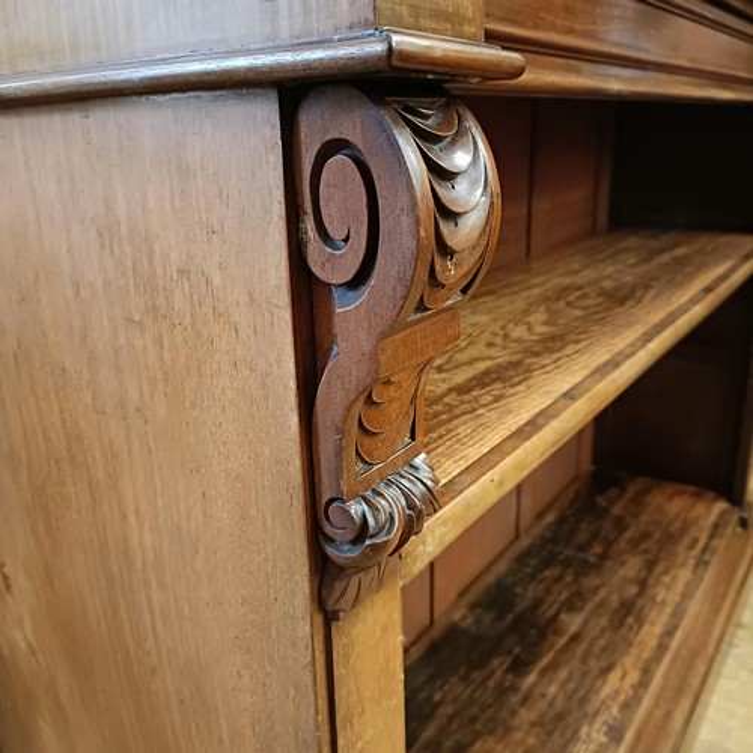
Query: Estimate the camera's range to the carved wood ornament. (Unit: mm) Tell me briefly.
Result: I'd say 531 mm.
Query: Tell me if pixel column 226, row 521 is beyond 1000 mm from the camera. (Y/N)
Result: N
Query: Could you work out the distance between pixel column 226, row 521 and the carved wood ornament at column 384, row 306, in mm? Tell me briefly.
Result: Best guess: 158 mm.
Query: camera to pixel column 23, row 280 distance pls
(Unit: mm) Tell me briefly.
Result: Approximately 688 mm.
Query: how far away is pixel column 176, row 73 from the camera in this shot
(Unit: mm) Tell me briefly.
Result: Somewhere near 544 mm.
